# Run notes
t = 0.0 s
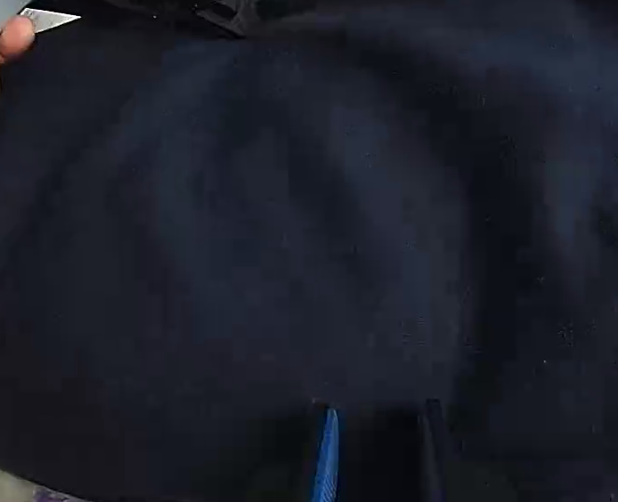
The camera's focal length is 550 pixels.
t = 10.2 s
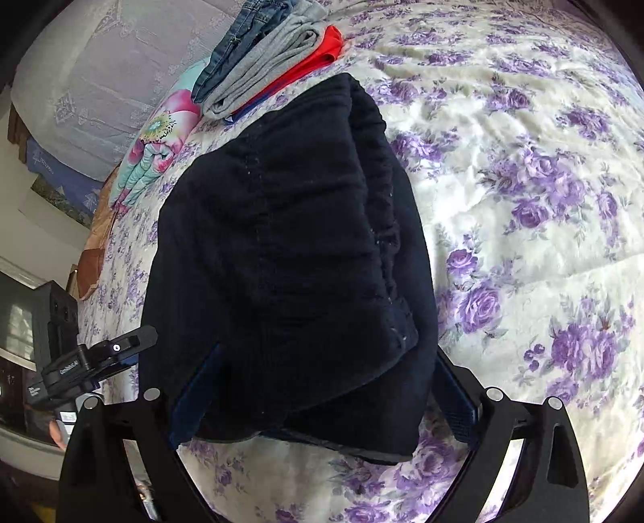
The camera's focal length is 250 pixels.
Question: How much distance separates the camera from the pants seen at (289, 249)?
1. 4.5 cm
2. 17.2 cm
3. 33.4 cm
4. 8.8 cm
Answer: 4.

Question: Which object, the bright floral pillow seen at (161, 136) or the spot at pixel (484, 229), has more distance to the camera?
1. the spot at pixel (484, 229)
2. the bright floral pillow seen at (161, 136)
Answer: 2.

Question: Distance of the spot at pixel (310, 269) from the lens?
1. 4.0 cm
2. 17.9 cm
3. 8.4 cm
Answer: 3.

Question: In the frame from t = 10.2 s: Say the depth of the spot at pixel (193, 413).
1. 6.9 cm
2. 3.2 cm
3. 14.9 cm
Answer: 1.

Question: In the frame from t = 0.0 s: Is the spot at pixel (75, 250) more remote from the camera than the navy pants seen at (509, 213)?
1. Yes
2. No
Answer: 1.

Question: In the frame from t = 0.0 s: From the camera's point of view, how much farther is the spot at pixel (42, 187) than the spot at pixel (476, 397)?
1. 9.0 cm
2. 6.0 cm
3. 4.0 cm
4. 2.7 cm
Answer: 1.

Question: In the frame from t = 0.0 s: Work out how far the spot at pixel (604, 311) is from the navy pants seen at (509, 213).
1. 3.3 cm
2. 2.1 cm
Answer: 1.

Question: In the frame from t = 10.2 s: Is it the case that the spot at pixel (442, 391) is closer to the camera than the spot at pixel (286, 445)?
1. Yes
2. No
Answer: 1.

